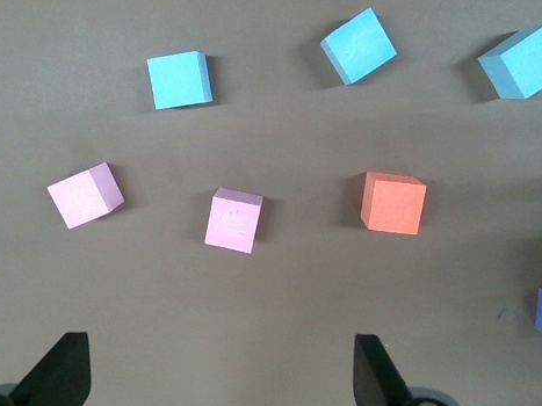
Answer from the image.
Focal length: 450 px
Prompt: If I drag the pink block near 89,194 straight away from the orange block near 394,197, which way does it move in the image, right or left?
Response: left

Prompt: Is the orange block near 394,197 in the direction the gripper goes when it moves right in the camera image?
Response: yes

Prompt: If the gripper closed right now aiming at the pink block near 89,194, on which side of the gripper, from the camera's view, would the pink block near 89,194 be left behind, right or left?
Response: left

